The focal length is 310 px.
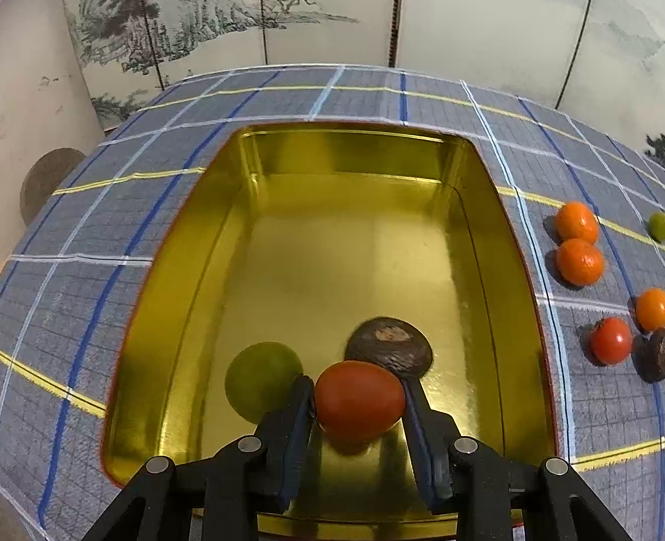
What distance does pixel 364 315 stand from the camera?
0.170 metres

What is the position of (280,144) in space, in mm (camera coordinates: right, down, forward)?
(-41, -97, 224)

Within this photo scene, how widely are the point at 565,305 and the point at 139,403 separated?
258mm

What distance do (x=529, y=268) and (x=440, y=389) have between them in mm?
115

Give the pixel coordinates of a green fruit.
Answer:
[261, 385]

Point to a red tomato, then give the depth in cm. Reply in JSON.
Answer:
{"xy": [358, 400], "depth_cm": 9.4}

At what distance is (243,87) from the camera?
0.413 m

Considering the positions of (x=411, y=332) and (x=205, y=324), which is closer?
(x=411, y=332)

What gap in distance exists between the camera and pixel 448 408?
0.136 m

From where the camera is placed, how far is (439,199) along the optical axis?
22.9 centimetres

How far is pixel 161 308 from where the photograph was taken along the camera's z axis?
14.0 centimetres

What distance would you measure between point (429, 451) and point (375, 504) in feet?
0.229

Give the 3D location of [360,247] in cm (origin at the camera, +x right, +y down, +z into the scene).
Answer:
(1.8, -1.5, 20.0)

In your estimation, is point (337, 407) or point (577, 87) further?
point (577, 87)

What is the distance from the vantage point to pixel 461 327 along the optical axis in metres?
0.163

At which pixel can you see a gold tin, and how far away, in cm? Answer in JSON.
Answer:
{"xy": [345, 154], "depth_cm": 23.0}

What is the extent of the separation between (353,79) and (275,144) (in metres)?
0.284

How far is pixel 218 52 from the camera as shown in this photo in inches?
35.67

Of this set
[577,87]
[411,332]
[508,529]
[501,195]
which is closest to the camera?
[508,529]

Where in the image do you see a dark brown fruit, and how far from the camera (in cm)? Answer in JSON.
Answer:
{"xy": [389, 345], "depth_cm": 13.1}

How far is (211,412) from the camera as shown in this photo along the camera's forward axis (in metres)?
0.137
